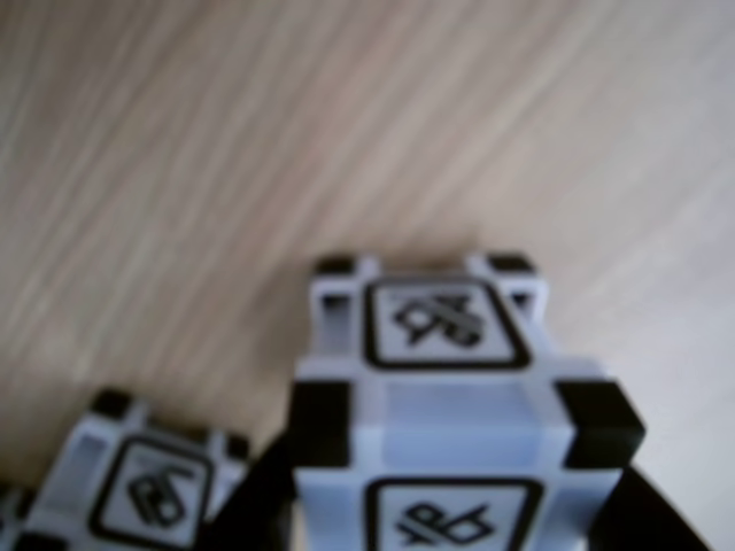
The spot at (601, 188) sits 5 in from the camera.
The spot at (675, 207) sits 5 in from the camera.
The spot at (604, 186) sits 5 in from the camera.
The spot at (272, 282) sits 5 in from the camera.
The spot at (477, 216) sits 5 in from the camera.
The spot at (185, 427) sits 6 in from the camera.
